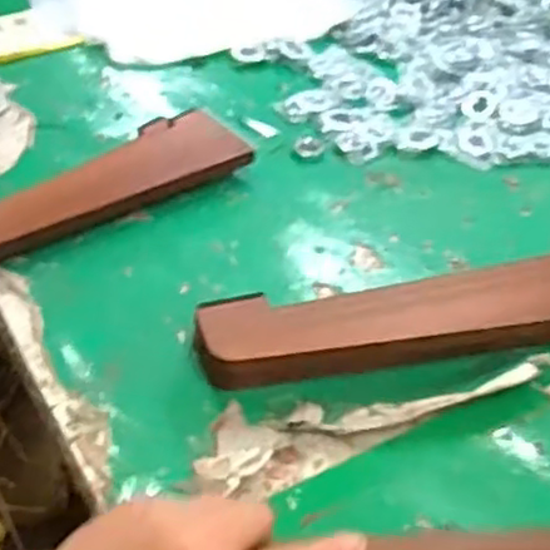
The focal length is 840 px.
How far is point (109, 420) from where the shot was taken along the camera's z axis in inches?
21.96

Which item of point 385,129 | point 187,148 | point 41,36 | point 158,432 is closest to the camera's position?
point 158,432

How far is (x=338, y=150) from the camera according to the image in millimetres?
816

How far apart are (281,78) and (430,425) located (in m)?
0.461

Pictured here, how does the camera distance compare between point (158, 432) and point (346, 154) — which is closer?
point (158, 432)

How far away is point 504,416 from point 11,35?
683mm

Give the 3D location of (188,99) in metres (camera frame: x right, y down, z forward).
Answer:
(-0.090, -0.180, 0.865)

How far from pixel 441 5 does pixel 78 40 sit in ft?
1.393

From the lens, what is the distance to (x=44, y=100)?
2.745ft

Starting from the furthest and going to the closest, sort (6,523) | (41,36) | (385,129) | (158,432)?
1. (41,36)
2. (385,129)
3. (6,523)
4. (158,432)

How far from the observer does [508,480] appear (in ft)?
1.845

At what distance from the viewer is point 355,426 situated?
56.4 cm

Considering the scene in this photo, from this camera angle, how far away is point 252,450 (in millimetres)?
536

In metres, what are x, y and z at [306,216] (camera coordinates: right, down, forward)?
(0.026, -0.050, 0.737)

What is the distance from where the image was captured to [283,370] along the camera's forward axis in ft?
1.885

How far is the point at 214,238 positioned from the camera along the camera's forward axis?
70.6 cm

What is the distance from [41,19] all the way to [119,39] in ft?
0.362

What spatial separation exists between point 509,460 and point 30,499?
1.196 feet

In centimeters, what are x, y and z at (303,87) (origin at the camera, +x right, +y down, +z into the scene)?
(2.8, -19.6, 89.5)

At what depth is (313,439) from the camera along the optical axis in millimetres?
565

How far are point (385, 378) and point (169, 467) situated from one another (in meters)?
0.174

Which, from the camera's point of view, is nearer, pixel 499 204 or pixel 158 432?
pixel 158 432

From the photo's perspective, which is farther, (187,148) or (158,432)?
(187,148)
